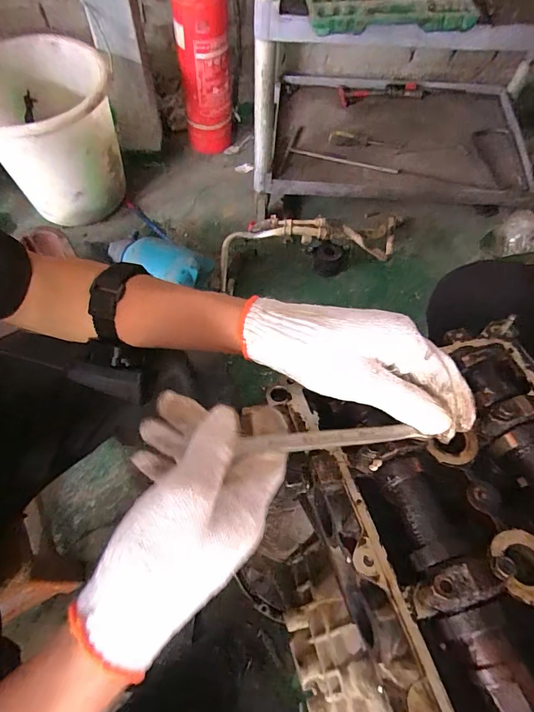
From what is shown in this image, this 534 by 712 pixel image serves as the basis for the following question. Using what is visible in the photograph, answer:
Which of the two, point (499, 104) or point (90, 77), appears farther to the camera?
point (499, 104)

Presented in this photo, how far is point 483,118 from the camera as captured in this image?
1.093 m

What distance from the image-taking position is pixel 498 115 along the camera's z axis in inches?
43.20

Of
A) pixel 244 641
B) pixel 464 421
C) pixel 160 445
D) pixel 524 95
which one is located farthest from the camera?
pixel 524 95

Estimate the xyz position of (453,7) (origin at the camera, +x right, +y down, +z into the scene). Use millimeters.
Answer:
(296, -557, 697)

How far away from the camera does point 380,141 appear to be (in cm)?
105.8

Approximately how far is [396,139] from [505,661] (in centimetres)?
109.8

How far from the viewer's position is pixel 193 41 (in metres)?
0.946

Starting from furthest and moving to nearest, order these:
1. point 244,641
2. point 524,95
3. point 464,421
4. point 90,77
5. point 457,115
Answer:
1. point 524,95
2. point 457,115
3. point 90,77
4. point 244,641
5. point 464,421

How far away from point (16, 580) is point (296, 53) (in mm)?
1347

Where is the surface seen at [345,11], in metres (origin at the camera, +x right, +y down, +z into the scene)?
(0.121, -0.536, 0.672)

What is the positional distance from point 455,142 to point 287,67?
518mm

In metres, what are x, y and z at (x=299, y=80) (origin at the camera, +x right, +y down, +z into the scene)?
(0.083, -0.735, 1.144)

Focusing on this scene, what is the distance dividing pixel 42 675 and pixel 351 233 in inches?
36.31

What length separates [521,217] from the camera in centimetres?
107.0

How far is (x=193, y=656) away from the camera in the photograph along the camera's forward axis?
64.1 cm

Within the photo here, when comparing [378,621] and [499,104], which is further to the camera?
[499,104]

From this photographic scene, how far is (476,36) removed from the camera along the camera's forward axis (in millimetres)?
727

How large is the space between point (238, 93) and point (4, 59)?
0.566m

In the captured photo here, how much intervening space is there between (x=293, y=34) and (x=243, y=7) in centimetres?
45.7

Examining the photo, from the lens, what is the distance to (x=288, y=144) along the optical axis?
106.6cm

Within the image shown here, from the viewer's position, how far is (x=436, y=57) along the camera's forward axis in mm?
1201

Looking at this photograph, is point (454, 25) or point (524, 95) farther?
point (524, 95)
